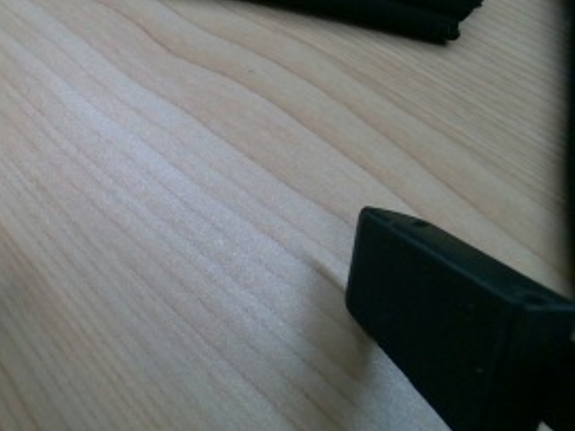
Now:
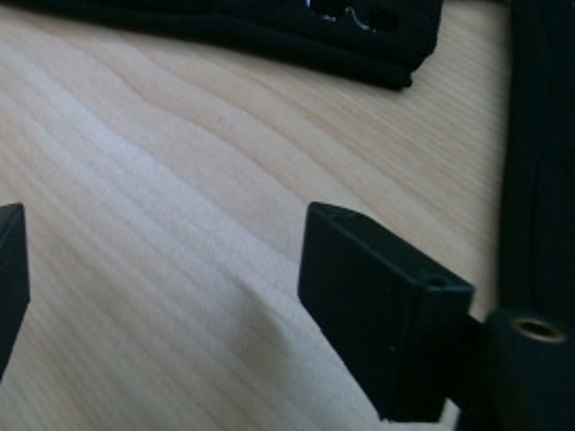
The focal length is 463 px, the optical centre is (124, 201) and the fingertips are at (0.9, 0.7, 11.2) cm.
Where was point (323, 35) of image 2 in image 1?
out of view
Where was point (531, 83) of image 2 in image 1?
out of view
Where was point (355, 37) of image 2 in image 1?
out of view
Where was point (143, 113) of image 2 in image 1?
[167, 65]
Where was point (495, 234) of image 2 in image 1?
[561, 191]
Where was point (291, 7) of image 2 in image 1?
out of view
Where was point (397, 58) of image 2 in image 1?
[444, 6]
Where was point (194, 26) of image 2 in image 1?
out of view
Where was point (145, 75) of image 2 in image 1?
[169, 28]
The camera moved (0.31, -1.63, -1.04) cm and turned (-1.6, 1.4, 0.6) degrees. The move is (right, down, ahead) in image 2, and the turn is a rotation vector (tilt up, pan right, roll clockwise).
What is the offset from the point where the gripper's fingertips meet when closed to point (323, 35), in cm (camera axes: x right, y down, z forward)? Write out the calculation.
Same point in image 1: out of view, so can't triangulate
Depth ≈ 14.7 cm
Right of the camera = (x − centre x) × depth / focal length = (323 − 124) × 14.7 / 463 = 6.3 cm
Down from the camera = (y − centre y) × depth / focal length = (35 − 201) × 14.7 / 463 = -5.3 cm
Offset = (right, down, depth) − fingertips = (6.3, -5.3, 14.7) − (0.9, 0.7, 11.2) = (5.4, -6.0, 3.5) cm
Between the fingers? no
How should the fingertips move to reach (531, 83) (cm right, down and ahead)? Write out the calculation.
Same point in image 1: out of view, so can't triangulate
Depth ≈ 14.0 cm
Right of the camera = (x − centre x) × depth / focal length = (531 − 124) × 14.0 / 463 = 12.3 cm
Down from the camera = (y − centre y) × depth / focal length = (83 − 201) × 14.0 / 463 = -3.6 cm
Offset = (right, down, depth) − fingertips = (12.3, -3.6, 14.0) − (0.9, 0.7, 11.2) = (11.4, -4.3, 2.8) cm
Between the fingers? no
